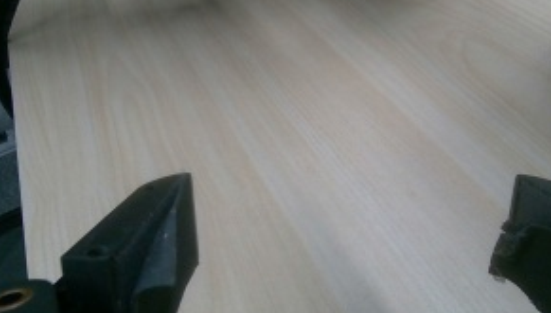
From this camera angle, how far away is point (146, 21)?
309 mm

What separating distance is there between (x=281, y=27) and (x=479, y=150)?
15.5 centimetres

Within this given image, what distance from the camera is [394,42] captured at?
24.9 cm

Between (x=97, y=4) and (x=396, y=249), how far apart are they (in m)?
0.301

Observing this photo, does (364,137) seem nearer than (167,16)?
Yes

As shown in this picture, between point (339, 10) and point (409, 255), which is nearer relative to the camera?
point (409, 255)

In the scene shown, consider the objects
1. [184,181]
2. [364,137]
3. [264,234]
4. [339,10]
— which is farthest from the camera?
[339,10]

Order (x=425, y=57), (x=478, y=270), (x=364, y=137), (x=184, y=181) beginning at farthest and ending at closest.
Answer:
1. (x=425, y=57)
2. (x=364, y=137)
3. (x=478, y=270)
4. (x=184, y=181)

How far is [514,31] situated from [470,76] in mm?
52

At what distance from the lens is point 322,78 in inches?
9.34

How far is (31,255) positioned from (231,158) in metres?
0.099

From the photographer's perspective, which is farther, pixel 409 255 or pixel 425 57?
pixel 425 57

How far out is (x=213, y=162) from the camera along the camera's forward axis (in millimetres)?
210

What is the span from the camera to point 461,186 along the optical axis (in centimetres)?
17.5

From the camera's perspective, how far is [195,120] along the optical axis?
0.233m

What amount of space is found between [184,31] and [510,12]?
21.6 cm

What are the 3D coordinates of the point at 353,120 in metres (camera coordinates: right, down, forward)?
(0.041, -0.019, 0.212)

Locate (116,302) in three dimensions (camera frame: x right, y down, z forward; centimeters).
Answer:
(-2.4, 2.2, 6.5)

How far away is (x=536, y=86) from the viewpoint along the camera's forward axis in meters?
0.205

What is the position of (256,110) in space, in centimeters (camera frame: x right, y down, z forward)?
(-1.0, -2.5, 22.9)

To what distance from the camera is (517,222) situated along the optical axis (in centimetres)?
8.9

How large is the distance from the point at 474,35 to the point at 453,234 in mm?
140

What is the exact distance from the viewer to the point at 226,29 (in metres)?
0.287
